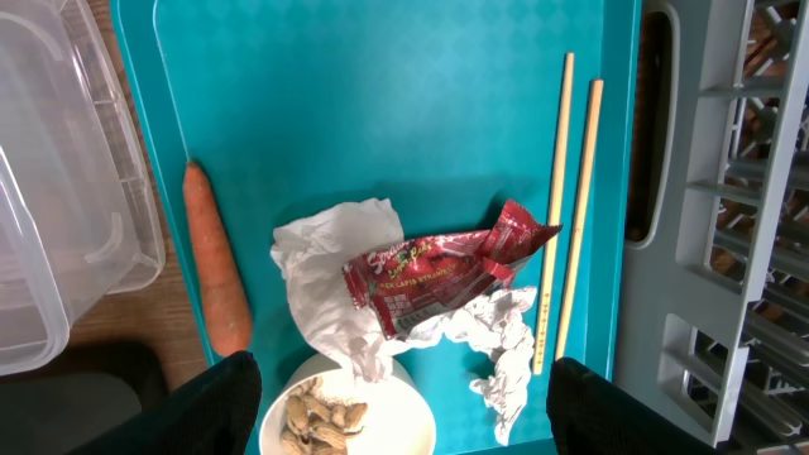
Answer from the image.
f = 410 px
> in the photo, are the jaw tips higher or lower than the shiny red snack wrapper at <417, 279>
In the photo, the jaw tips appear lower than the shiny red snack wrapper at <417, 279>.
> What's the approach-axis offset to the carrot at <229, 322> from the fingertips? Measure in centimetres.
Roughly 14.0 cm ahead of the tips.
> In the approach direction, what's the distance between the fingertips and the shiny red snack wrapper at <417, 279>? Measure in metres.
0.150 m more.
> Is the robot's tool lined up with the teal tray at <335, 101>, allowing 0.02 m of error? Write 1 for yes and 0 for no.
0
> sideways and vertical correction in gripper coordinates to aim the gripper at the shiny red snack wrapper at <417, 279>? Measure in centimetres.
To line the gripper up with the shiny red snack wrapper at <417, 279> in its own frame, it should move 0.8 cm to the right and 7.2 cm down.
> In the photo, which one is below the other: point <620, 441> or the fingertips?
Point <620, 441> appears below the fingertips in the photo.
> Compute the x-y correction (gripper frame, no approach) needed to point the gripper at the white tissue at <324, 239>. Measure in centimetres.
Aligning the claw with the white tissue at <324, 239> in gripper coordinates takes 5.2 cm to the left and 5.1 cm down.
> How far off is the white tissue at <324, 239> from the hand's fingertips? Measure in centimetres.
Around 17.9 cm to the white tissue at <324, 239>.
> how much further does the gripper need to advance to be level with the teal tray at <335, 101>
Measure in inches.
About 7.6 in.
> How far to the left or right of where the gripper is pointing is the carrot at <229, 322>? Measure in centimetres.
For the carrot at <229, 322>: 11.4 cm to the left.
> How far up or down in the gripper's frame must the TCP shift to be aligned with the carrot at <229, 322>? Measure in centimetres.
The up/down offset of the carrot at <229, 322> from the tool axis, in the end effector's frame, is 9.9 cm down.
